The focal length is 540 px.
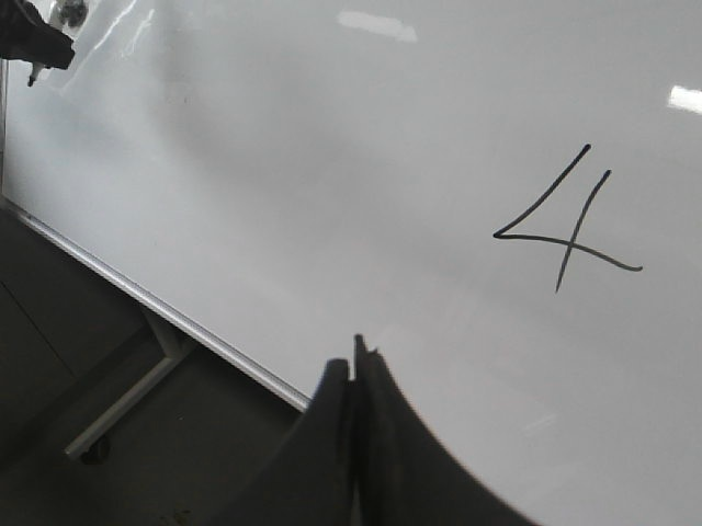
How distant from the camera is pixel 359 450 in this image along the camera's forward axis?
0.091 meters

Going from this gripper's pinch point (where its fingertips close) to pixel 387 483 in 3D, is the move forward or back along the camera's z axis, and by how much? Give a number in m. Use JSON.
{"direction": "back", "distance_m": 0.047}

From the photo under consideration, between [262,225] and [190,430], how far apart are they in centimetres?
88.9

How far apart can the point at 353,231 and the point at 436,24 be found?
0.562 feet

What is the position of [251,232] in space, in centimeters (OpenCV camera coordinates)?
(-9.2, -1.7, 51.8)

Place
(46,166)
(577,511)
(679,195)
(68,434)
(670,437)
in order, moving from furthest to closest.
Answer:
(68,434) > (46,166) > (577,511) > (670,437) > (679,195)

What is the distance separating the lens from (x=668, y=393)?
0.348 meters

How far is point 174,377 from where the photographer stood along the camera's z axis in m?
1.323

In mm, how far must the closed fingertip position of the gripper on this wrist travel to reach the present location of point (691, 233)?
296

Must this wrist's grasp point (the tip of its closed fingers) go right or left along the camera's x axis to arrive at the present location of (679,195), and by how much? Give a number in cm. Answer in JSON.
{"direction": "right", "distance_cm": 19.6}

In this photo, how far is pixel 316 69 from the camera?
452 millimetres

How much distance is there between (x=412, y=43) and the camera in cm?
40.4

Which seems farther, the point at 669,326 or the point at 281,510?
the point at 669,326

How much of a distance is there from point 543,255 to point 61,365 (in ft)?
3.609

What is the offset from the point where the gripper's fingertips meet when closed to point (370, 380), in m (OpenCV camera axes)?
(0.001, -0.008, -0.017)

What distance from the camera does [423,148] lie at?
412 mm

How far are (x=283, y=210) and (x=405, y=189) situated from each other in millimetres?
125

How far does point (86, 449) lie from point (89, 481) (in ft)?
0.222

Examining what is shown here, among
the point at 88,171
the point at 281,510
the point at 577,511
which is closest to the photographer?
the point at 281,510

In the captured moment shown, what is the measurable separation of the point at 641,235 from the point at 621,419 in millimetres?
125

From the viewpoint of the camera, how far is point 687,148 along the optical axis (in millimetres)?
321

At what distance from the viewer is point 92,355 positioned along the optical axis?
3.977ft

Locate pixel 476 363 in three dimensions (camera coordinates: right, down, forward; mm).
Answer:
(99, 87, 417)

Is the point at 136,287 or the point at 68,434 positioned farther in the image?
the point at 68,434

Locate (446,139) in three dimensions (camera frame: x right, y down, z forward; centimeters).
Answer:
(7.4, -8.2, 40.1)

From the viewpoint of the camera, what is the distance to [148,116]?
0.567 metres

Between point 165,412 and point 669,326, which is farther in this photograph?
point 165,412
